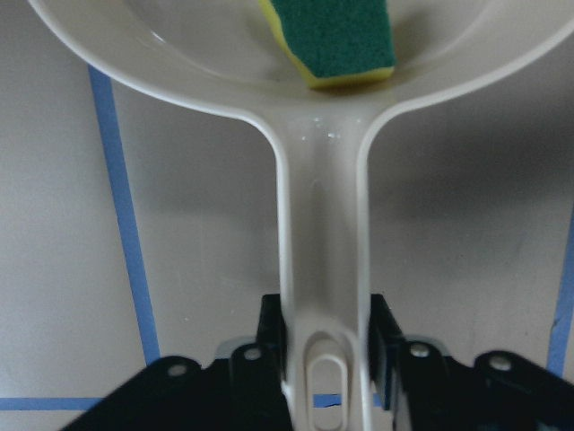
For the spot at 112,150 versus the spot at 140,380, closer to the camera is the spot at 140,380.
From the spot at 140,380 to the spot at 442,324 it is 18.3 centimeters.
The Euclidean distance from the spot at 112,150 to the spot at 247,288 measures 10.1 centimeters.
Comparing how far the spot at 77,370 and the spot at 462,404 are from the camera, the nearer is the spot at 462,404.
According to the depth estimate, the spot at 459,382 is 10.4 centimeters from the camera.
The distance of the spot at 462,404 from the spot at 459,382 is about 1.6 centimeters.
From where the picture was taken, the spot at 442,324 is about 23.6 centimeters away.
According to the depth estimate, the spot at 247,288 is 23.3 centimeters from the camera.
